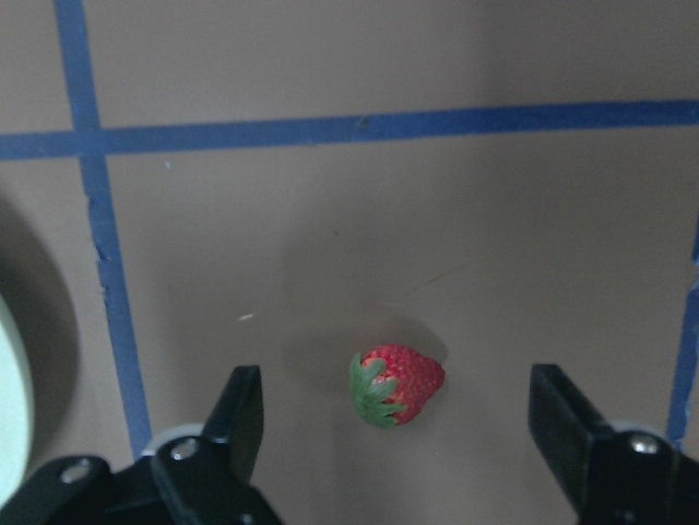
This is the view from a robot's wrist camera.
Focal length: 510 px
Determine the left-right offset of the plate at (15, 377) from the fingertips. Use m. Return JSON. Positive means right.
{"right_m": -0.138}
How far off are the gripper fingertips from the red strawberry (m)? Return JSON.
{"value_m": 0.037}
how far forward along the tool axis is the plate relative to the finger tips
Use m. Return JSON.
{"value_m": 0.023}
